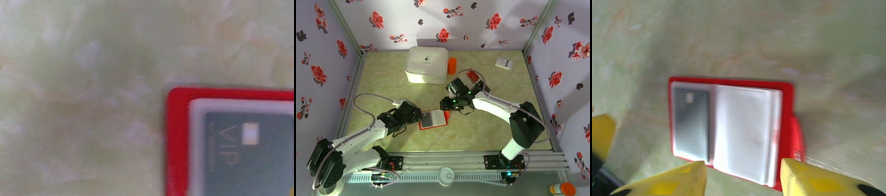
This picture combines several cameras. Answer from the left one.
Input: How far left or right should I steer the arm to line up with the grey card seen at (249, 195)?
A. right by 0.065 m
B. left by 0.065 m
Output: A
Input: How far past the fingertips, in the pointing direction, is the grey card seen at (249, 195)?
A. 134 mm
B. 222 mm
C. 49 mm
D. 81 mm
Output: C
